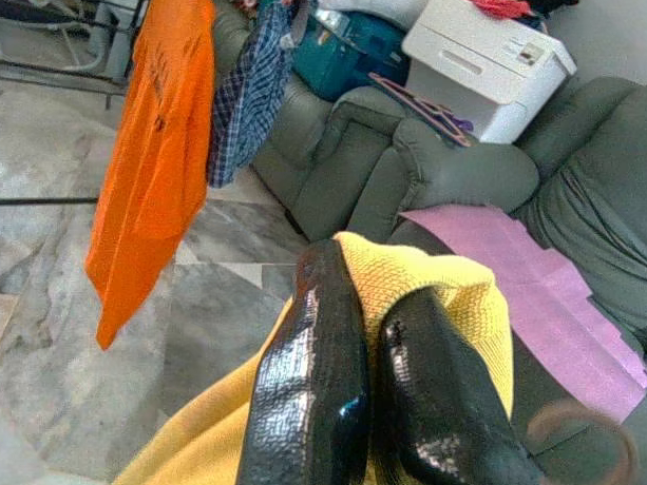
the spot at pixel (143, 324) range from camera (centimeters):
98.7
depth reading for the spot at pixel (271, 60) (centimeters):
70.4
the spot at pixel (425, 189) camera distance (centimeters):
106.4
